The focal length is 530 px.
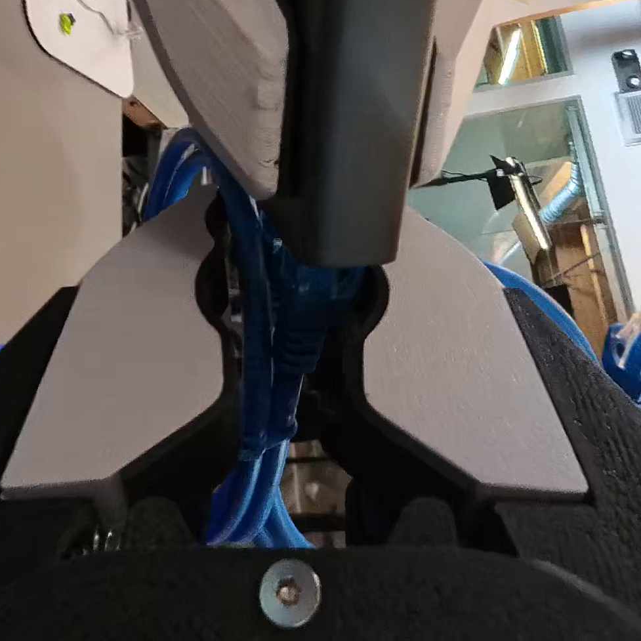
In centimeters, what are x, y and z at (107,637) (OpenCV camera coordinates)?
(-1.9, 2.7, 5.2)

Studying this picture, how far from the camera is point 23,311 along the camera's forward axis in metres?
0.37

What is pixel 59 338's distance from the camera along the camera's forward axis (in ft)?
0.27

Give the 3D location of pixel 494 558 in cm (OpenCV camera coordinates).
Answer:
(1.7, 2.2, 5.9)

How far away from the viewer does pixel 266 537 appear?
13.4 cm

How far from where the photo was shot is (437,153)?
86 millimetres

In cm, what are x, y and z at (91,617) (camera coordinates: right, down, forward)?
(-2.1, 2.6, 5.3)

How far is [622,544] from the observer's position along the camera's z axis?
0.07 meters

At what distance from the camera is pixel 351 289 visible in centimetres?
10.4

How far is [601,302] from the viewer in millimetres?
3938

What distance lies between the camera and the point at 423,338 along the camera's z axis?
0.09 metres

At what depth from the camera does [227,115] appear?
7.3 cm
